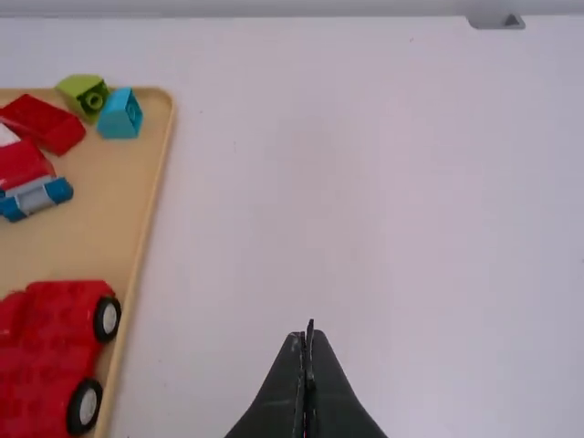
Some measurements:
[INFO] estimated depth of the spot at pixel 546,169 (centimetres): 30.4
[INFO] point-to-point distance the spot at pixel 546,169–the spot at pixel 188,43 (centimetres): 38.8
[INFO] the spot at pixel 152,125 distance from viewpoint (centimetres): 32.7
[INFO] distance from camera to the spot at pixel 226,168 (centimetres): 30.3
[INFO] real distance the spot at pixel 226,168 to the spot at pixel 531,316 (centimetres): 25.1
[INFO] depth reading for the spot at pixel 531,316 (centimetres): 23.4
[INFO] distance camera to the spot at pixel 402,255 (centimetres): 25.9
